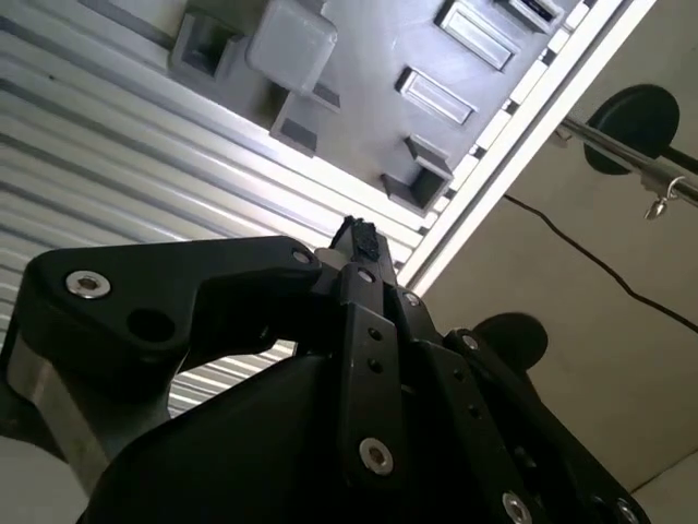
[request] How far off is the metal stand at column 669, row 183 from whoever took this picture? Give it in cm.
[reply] 45 cm.
